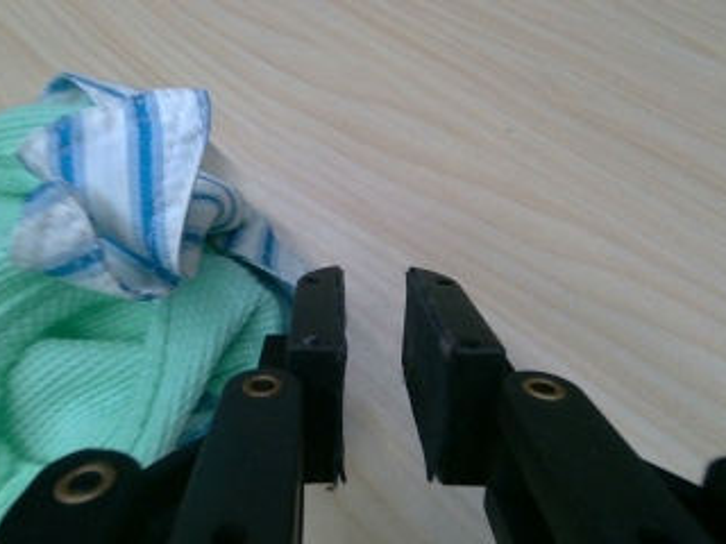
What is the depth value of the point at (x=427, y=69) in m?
0.207 m
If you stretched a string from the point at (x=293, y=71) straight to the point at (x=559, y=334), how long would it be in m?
0.144 m
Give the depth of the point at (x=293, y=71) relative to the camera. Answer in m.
0.203 m
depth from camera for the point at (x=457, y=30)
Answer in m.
0.220 m
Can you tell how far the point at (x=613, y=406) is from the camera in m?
0.144 m
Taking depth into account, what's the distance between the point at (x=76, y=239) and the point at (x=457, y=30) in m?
0.192 m
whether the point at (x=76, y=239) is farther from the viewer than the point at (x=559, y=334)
No
